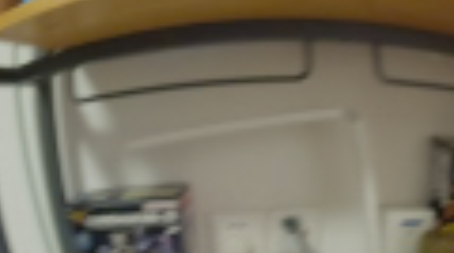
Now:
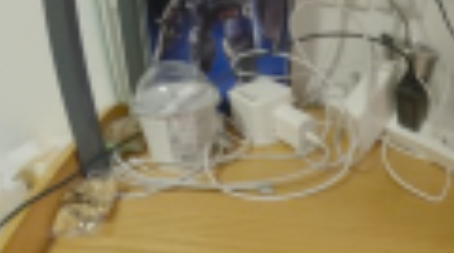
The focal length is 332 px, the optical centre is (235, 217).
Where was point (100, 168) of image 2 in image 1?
out of view
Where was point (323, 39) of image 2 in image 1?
out of view
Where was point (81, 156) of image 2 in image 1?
out of view
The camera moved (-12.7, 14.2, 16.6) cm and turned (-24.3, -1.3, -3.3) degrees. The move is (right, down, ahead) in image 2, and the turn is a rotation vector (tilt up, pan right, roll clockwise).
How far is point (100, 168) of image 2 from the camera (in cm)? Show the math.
Match in image 1: out of view, so can't triangulate
Depth ≈ 34.9 cm
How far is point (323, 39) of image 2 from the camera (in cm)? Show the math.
Match in image 1: out of view, so can't triangulate
Depth ≈ 42.9 cm
